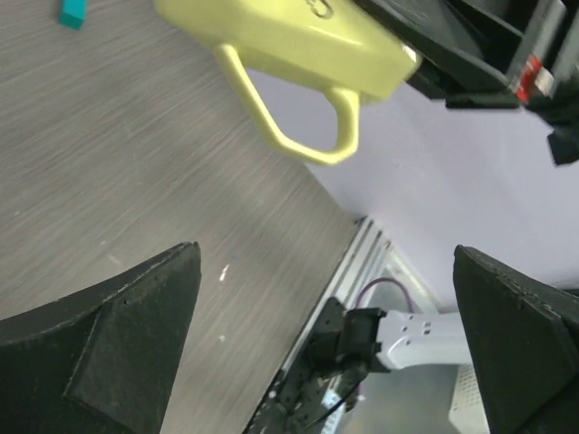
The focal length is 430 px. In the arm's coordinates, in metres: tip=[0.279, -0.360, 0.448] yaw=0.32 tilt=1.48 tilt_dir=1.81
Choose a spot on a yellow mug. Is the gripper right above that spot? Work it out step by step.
Yellow mug: pixel (266, 9)
Spot straight below the gripper: (37, 393)
Error right in the picture ≈ -0.041 m (as if seen from straight overhead; perspective puts the point's pixel right of the landing spot)
Error up in the picture ≈ 0.085 m
Picture right, in the arm's axes = (cos(yaw), sin(yaw)) = (cos(0.32), sin(0.32)) = (0.949, 0.315)
Picture up, in the arm's axes = (-sin(yaw), cos(yaw)) = (-0.315, 0.949)
Move = error right · picture right + error up · picture up = -0.041 · (0.949, 0.315) + 0.085 · (-0.315, 0.949) = (-0.066, 0.068) m
Goal = tip + move = (0.279, -0.360) + (-0.066, 0.068) = (0.213, -0.292) m
Distance to move = √((-0.066)² + 0.068²) = 0.095 m
Lined up (within 0.02 m)? 0.095 ≥ 0.02, so no
